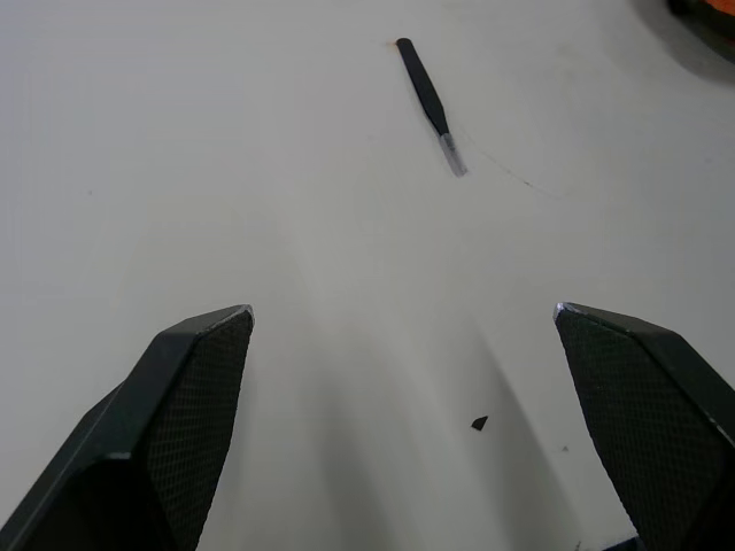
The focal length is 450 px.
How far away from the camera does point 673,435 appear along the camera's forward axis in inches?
2.49

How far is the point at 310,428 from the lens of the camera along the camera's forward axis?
128 millimetres

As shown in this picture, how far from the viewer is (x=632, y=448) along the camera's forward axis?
0.238ft

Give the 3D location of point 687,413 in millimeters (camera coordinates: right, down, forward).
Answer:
(44, 19, 61)

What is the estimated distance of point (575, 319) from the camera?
94 millimetres

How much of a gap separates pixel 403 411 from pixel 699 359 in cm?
7.9

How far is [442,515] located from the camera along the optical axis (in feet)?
0.387

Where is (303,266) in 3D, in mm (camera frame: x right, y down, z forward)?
(-21, -3, 152)

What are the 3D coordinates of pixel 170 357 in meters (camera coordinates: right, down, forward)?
(-0.030, 0.012, 0.068)

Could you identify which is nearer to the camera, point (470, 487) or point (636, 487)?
point (636, 487)

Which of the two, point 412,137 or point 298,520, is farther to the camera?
point 412,137

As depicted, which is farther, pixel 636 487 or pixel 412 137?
pixel 412 137

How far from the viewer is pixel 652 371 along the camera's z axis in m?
0.068

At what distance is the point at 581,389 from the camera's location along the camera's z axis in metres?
0.093

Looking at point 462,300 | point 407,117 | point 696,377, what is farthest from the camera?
point 407,117

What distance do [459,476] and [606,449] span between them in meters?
0.051

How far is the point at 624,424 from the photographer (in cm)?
7.5

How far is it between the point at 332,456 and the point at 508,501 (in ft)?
0.159

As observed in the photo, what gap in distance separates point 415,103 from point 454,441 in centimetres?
14.0

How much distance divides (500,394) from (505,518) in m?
0.033

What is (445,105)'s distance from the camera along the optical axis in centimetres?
19.8

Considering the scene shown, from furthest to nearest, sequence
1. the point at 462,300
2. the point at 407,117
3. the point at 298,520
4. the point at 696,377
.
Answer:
the point at 407,117 > the point at 462,300 > the point at 298,520 > the point at 696,377
